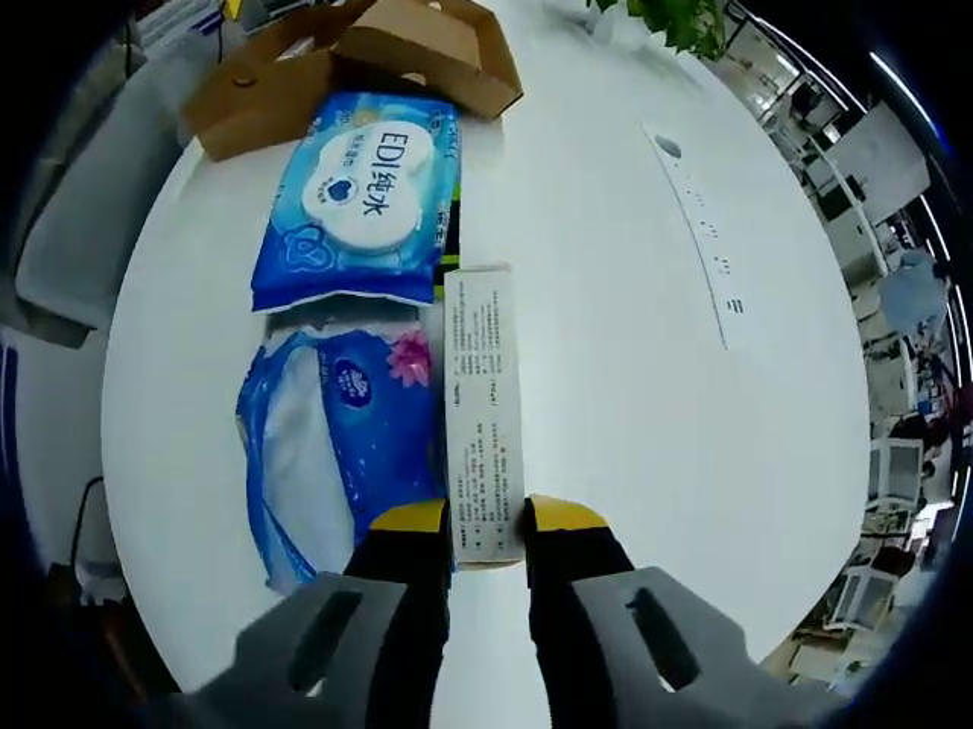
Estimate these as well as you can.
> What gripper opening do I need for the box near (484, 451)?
29 mm
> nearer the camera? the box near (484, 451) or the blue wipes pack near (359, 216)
The nearer one is the box.
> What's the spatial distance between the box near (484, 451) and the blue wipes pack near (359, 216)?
About 138 mm, straight-line.
